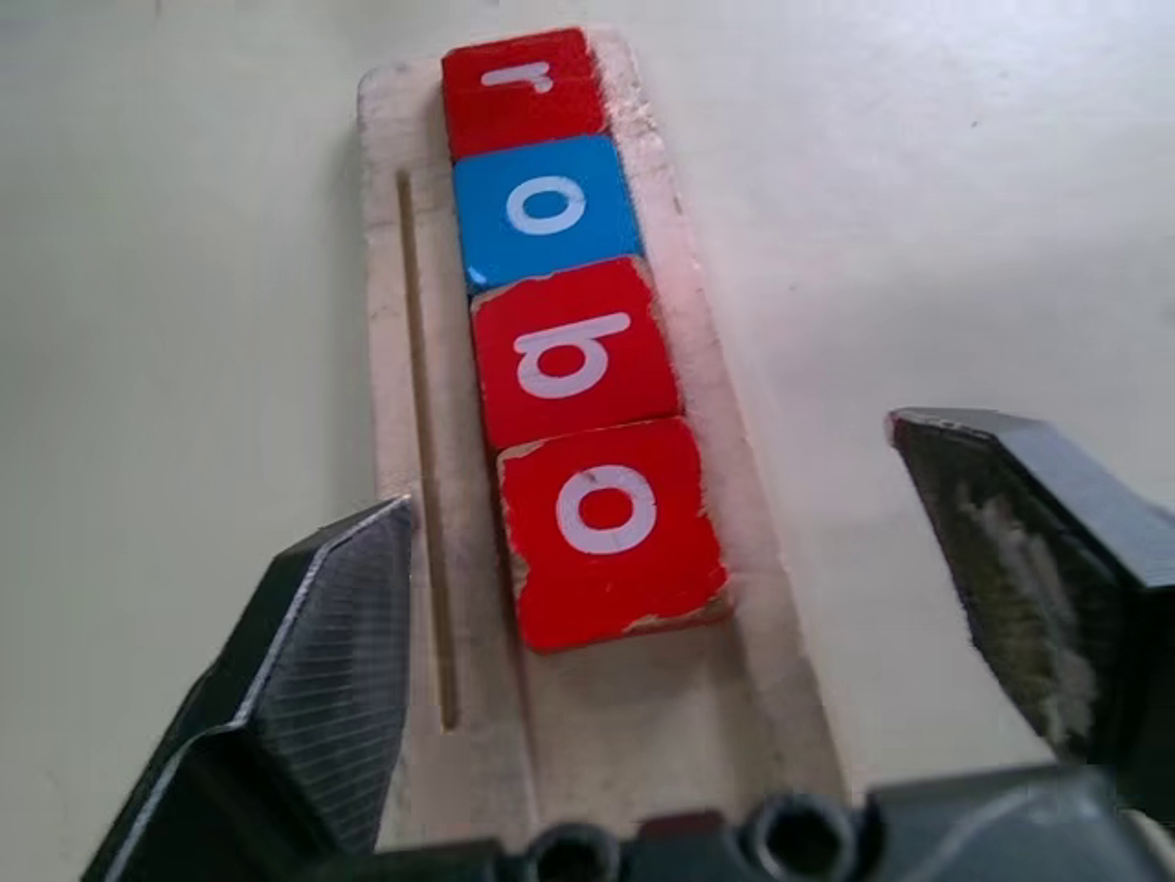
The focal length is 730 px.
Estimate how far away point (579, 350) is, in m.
0.12
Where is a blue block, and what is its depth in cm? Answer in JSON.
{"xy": [544, 210], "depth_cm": 12.9}
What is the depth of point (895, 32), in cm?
16.1
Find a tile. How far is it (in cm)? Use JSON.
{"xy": [610, 531], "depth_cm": 10.4}
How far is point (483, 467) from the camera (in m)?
0.12
